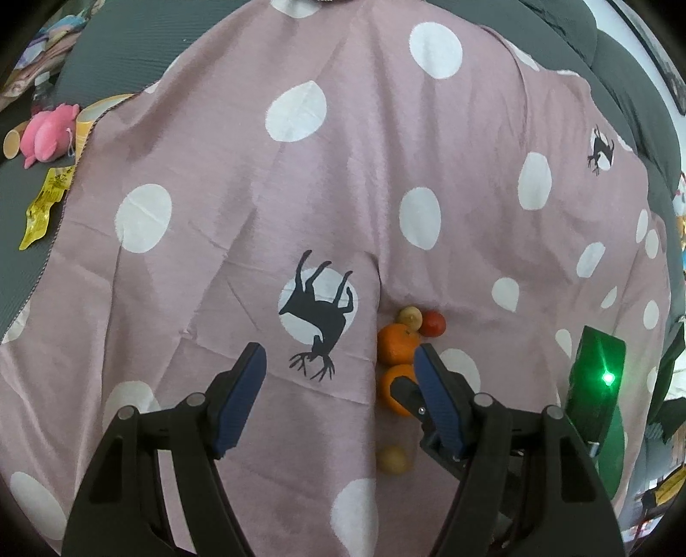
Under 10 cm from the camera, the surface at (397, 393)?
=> No
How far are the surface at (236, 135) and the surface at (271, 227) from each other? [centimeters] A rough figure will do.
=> Around 10 cm.
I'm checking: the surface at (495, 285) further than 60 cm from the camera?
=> No
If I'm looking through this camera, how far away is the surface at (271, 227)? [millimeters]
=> About 222 mm.
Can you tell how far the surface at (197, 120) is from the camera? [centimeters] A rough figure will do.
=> Close to 20 cm.
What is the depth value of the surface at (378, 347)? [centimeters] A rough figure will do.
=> It's roughly 21 cm from the lens.
